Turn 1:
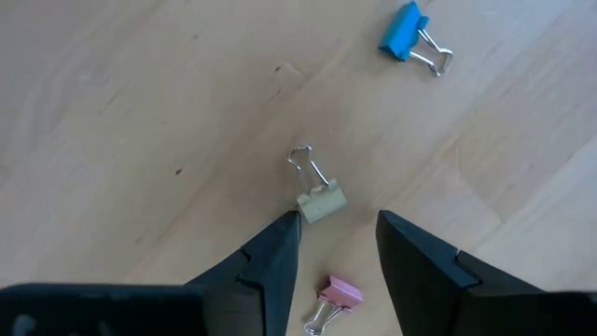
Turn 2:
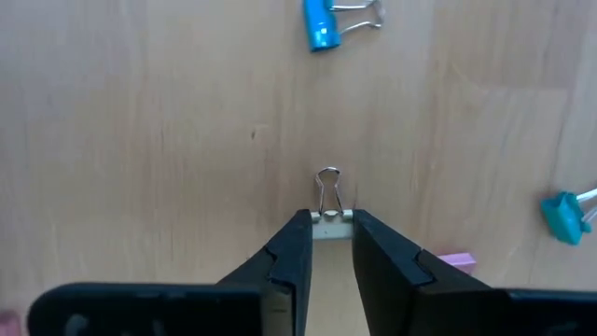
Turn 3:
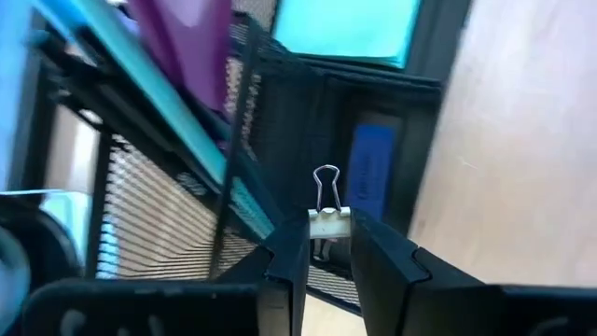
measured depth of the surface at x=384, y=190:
16.3 cm
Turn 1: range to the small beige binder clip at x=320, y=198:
10.8 cm
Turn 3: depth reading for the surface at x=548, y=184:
14.1 cm
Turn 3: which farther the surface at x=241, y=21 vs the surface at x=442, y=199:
The surface at x=442, y=199
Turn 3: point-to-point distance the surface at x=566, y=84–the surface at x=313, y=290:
15.5 cm
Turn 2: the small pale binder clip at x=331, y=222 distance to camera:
9.5 cm
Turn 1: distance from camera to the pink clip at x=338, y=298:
11.9 cm
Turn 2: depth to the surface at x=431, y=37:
8.5 cm
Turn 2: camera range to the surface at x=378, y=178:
9.3 cm
